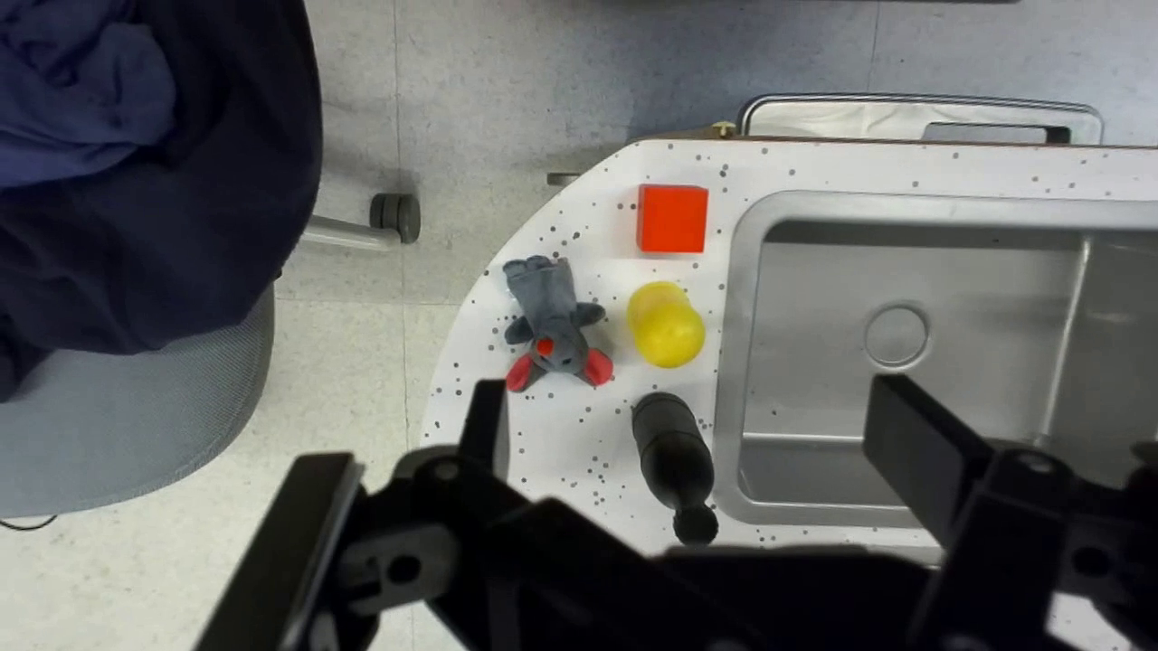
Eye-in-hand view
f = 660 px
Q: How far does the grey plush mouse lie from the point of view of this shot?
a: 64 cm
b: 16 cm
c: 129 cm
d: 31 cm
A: d
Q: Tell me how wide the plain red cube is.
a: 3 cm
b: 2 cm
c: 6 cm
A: a
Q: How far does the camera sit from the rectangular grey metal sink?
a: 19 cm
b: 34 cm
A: b
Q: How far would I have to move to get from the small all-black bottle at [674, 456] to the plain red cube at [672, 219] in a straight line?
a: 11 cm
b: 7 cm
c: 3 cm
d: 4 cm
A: a
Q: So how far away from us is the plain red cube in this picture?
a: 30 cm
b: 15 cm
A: a
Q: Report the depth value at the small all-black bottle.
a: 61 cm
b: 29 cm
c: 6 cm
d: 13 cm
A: b
